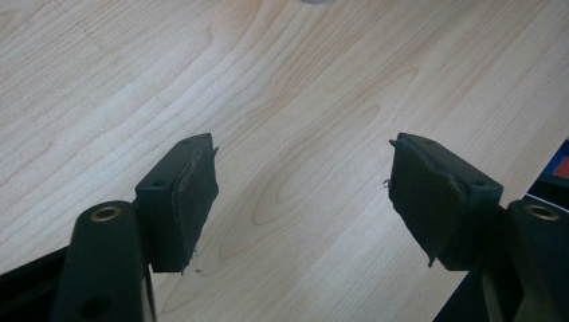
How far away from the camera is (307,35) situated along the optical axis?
22.7 cm

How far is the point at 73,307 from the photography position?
4.8cm

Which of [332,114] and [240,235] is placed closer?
[240,235]

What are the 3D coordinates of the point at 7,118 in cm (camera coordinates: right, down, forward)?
(-18.2, -2.8, 18.9)

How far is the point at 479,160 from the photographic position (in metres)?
0.222

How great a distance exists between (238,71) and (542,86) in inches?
9.95

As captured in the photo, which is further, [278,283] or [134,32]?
[134,32]

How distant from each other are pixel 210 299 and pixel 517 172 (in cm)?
24.4

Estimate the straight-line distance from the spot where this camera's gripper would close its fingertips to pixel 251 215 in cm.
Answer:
10.0

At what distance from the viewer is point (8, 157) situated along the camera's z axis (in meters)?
0.185

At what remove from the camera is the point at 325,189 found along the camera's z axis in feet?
0.668

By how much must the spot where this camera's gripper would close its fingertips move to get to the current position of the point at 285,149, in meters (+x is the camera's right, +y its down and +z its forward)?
(-0.004, -0.004, 0.099)

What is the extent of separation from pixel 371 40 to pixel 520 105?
5.26 inches

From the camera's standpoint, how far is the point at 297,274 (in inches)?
7.49

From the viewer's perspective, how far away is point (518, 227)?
0.063 metres

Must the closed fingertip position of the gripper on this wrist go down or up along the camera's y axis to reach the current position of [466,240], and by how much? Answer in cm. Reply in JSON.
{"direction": "down", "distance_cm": 2.5}

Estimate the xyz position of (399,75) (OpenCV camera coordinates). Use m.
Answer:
(0.090, -0.067, 0.229)

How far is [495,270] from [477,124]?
0.650ft

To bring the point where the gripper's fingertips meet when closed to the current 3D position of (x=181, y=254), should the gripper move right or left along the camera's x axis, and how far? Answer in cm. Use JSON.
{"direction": "left", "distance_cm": 3.3}

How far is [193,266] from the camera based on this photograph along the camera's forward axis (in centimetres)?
18.4

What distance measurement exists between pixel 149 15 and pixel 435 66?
22.6 cm

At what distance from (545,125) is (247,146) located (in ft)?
0.792

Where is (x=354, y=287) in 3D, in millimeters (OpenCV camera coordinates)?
(47, 84, 192)

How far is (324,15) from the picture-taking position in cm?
23.2
